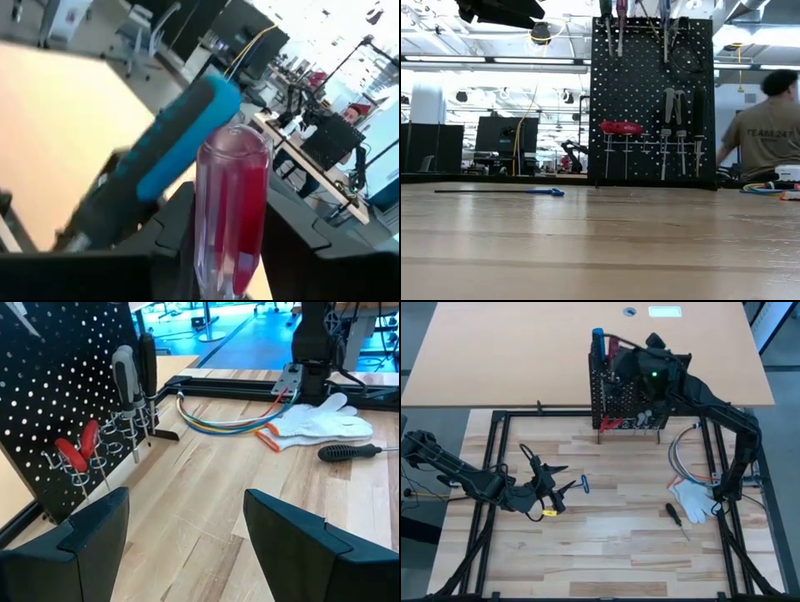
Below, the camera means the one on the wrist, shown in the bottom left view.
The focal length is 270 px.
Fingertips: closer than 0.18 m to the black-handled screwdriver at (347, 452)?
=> No
